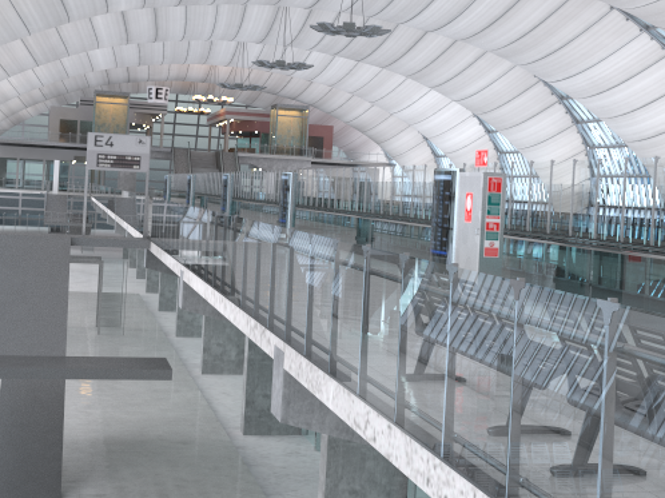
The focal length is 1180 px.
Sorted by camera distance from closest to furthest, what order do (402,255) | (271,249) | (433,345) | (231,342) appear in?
(433,345)
(402,255)
(271,249)
(231,342)

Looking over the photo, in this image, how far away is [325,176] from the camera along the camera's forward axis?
1558 inches

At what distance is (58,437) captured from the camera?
86.3ft

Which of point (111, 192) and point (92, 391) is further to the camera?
point (111, 192)

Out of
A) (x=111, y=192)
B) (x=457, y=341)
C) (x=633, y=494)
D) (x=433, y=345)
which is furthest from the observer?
(x=111, y=192)

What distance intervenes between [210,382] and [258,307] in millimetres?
27425

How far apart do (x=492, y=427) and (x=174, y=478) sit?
70.1 ft

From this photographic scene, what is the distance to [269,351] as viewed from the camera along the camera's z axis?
12.1 metres

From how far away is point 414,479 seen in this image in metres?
7.00

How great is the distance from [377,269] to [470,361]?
78.8 inches

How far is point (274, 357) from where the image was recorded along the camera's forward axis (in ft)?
38.6

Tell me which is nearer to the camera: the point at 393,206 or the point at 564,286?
the point at 564,286

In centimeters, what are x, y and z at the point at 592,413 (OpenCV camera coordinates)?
(102, 65, 465)

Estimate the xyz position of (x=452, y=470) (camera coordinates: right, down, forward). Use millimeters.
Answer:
(640, 1179, 6340)

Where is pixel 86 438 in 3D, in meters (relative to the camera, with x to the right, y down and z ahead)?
(-6.04, 4.66, 29.95)

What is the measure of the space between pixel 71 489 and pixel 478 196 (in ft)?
42.0

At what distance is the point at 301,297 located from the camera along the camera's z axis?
10.5m

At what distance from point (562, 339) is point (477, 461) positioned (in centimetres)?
121

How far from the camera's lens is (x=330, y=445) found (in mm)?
21773

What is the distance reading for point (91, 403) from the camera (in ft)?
113

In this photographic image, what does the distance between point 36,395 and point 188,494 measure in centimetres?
503

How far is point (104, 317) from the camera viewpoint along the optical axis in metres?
49.9

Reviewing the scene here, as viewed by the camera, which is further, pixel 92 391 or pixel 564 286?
pixel 92 391
